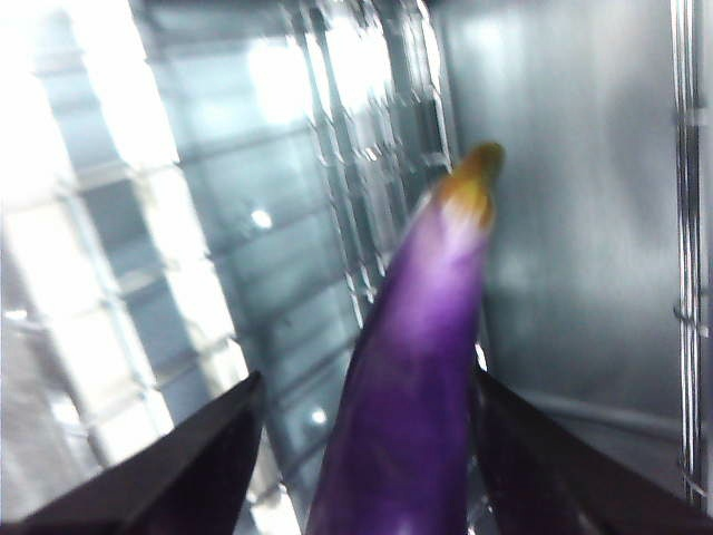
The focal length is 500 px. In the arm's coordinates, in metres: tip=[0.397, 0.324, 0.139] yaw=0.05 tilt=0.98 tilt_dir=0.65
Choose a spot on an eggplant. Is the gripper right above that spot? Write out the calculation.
Eggplant: at (412, 368)
Spot straight below the gripper: (369, 386)
Error right in the picture ≈ -0.006 m (measured in the arm's xy plane; from this camera angle, the point appears right of the landing spot)
Error up in the picture ≈ 0.005 m
Picture right, in the arm's axes = (cos(yaw), sin(yaw)) = (cos(0.05), sin(0.05)) = (0.999, 0.050)
Picture up, in the arm's axes = (-sin(yaw), cos(yaw)) = (-0.050, 0.999)
Move = error right × picture right + error up × picture up = -0.006 × (0.999, 0.050) + 0.005 × (-0.050, 0.999) = (-0.006, 0.005) m
Goal = tip + move = (0.397, 0.324) + (-0.006, 0.005) = (0.391, 0.329) m
Length of the move = √((-0.006)² + 0.005²) = 0.008 m
Lined up (within 0.02 m)? 0.008 < 0.02, so yes
